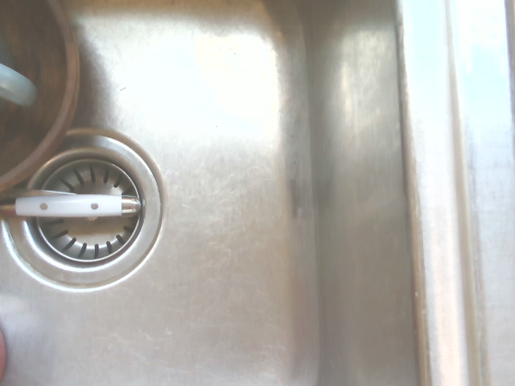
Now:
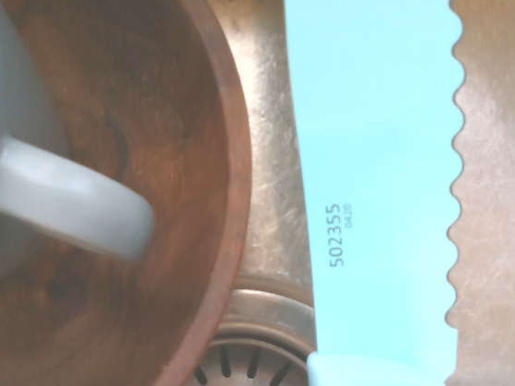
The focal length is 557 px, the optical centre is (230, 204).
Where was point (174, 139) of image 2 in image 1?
[59, 54]
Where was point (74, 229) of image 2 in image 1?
[5, 77]
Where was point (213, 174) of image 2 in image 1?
[69, 68]
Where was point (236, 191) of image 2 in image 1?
[73, 73]
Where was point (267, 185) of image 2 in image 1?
[108, 79]
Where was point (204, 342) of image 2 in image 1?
[58, 128]
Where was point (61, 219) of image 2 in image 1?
[1, 73]
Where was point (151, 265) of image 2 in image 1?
[48, 108]
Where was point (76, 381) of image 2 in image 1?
[16, 151]
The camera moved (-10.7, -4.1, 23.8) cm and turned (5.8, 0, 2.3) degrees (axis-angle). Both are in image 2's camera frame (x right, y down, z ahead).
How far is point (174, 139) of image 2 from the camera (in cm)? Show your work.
Match in image 1: (59, 54)
Lens distortion: small
Without the rotation = (59, 54) rotated by (-5.8, 0, -2.3) degrees = (58, 120)
Shift in x = 58 − 174 = -116 px
Pixels from centre = 58 − 230 = -172 px
Depth = (focal length × move right − pixels from centre × move ahead) / shift = (557 × (-10.7) − (-172) × 23.8) / (-116) = (-5959.9 − (-4093.6)) / (-116) = -1866.3 / (-116) = 16.1 cm
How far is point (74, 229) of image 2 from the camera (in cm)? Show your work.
Match in image 1: (5, 77)
Lens distortion: small
Without the rotation = (5, 77) rotated by (-5.8, 0, -2.3) degrees = (5, 144)
Shift in y = 144 − 229 = -85 px
Pixels from centre = 144 − 204 = -60 px
Depth = (focal length × move down − pixels from centre × move ahead) / shift = (557 × (-4.1) − (-60) × 23.8) / (-85) = (-2283.7 − (-1428)) / (-85) = -855.7 / (-85) = 10.1 cm
